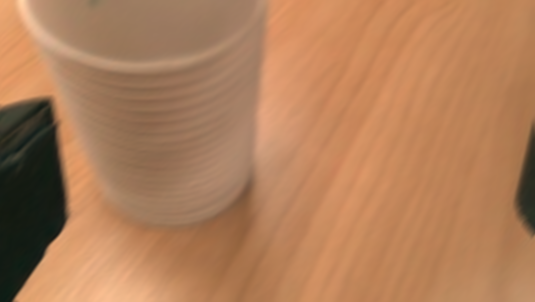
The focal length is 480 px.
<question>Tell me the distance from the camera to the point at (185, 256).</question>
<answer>The point at (185, 256) sits about 19.7cm away.</answer>
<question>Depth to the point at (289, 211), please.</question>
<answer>I'd say 21.1cm.</answer>
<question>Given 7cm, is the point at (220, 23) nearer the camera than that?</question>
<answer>Nope.</answer>
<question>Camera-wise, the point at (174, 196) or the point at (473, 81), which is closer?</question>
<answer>The point at (174, 196) sits closer.</answer>
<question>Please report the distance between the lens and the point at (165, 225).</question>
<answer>Its depth is about 20.0cm.</answer>
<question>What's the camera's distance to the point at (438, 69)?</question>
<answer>About 26.5cm.</answer>
